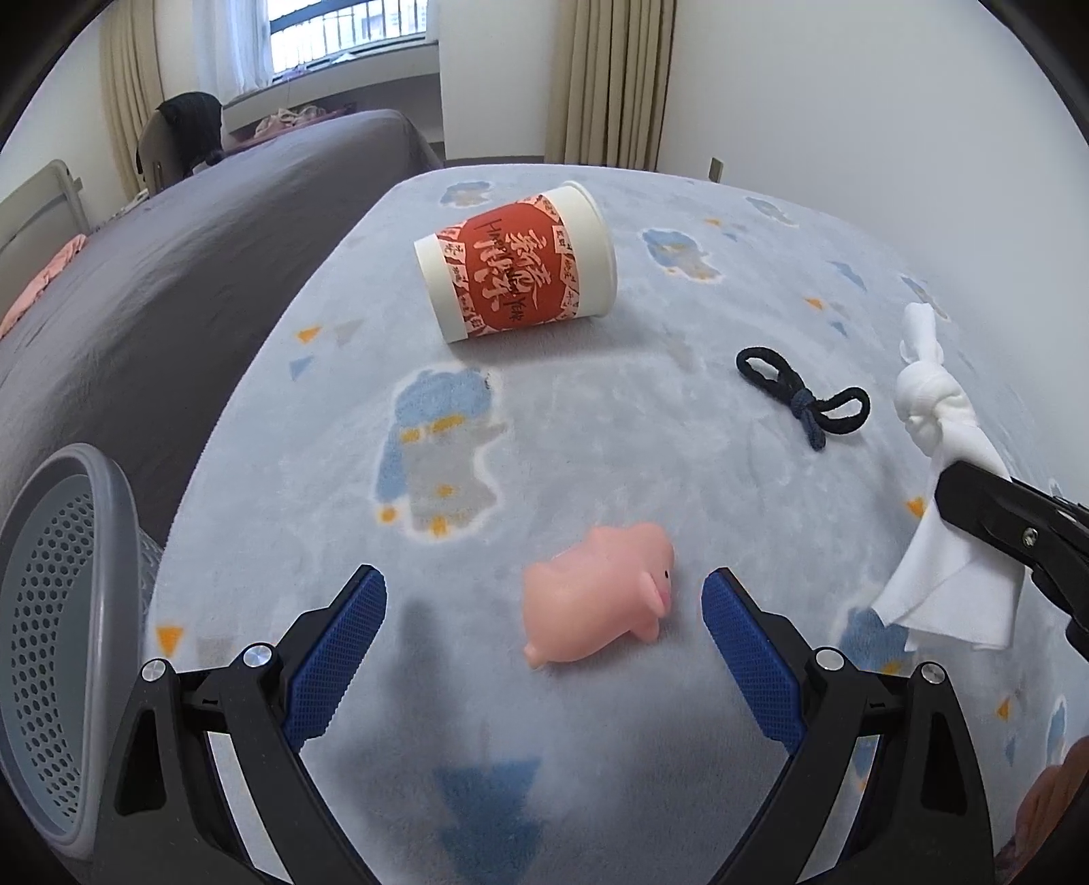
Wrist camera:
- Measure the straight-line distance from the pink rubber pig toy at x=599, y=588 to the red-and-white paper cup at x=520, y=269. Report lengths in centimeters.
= 13.0
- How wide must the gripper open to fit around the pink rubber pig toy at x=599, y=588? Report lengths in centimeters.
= 4.0
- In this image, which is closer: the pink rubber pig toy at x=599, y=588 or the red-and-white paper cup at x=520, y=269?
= pink rubber pig toy
